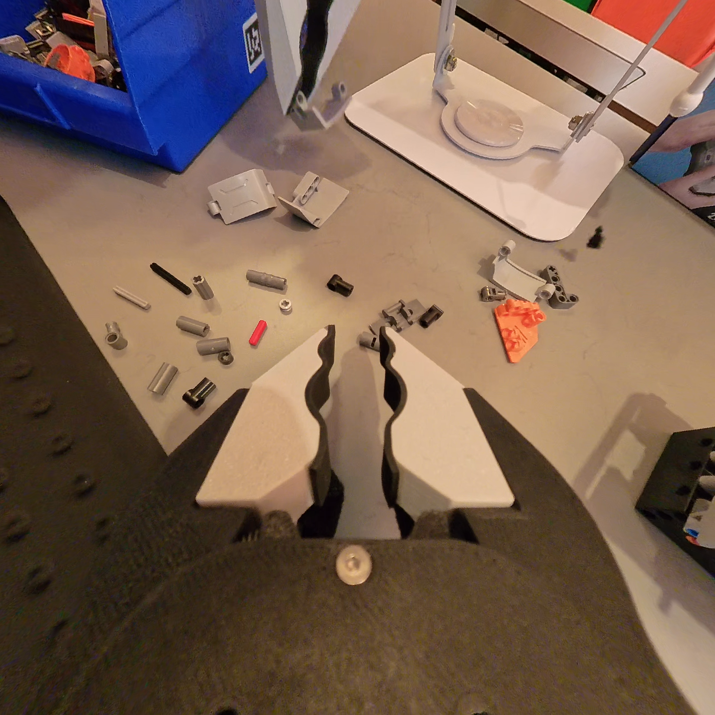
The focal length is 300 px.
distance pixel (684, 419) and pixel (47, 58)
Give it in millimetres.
Best guess: 482 mm.
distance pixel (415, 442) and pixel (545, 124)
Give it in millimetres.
Best guess: 354 mm.
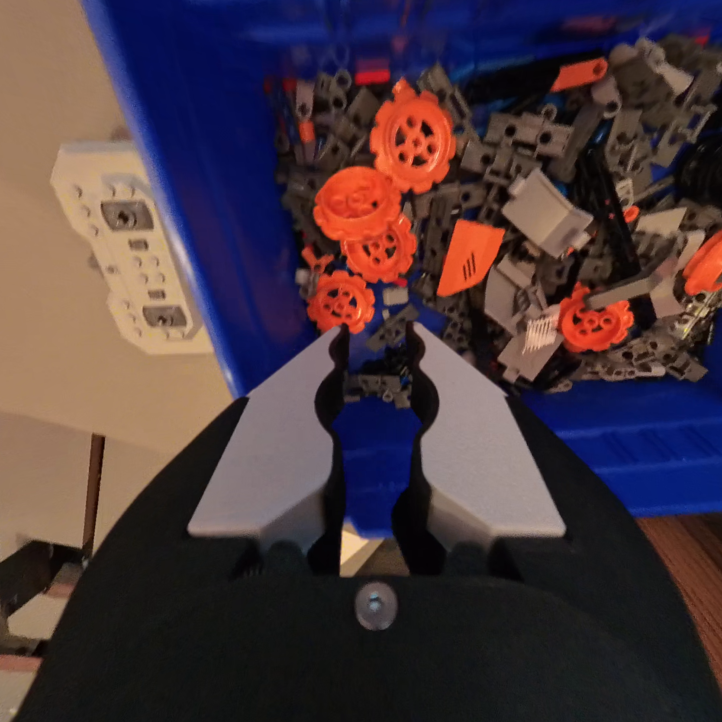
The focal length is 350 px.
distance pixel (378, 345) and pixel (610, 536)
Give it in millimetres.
Best guess: 172 mm.
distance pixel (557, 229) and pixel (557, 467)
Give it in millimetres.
Best guess: 152 mm.
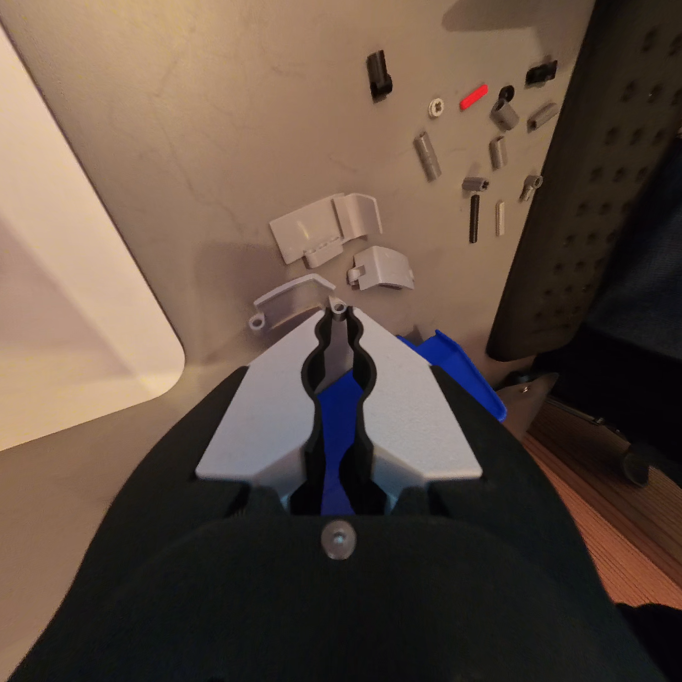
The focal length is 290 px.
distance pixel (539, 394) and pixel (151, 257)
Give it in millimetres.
Best guess: 378 mm.
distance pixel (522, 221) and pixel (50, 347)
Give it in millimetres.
Best guess: 302 mm.
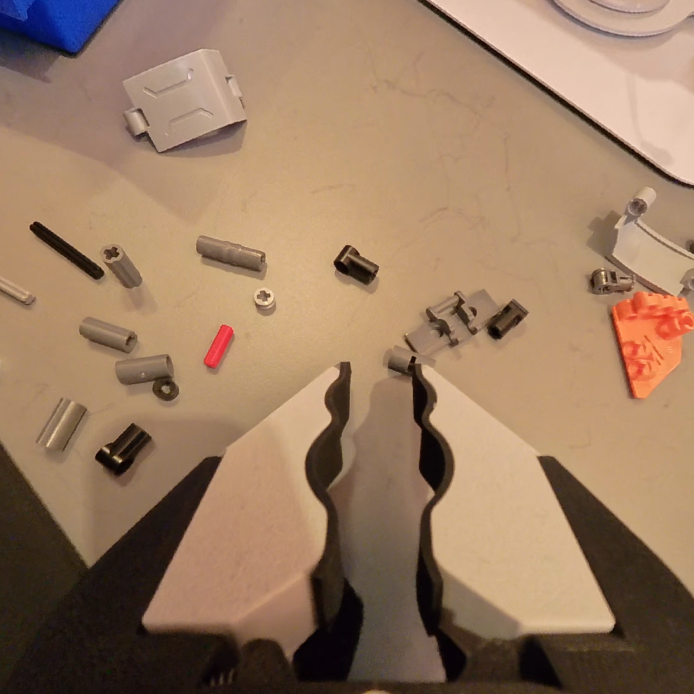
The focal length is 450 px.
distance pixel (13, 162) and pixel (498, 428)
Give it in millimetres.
Best guess: 208 mm.
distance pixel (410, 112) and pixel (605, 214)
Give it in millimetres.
Best guess: 97 mm.
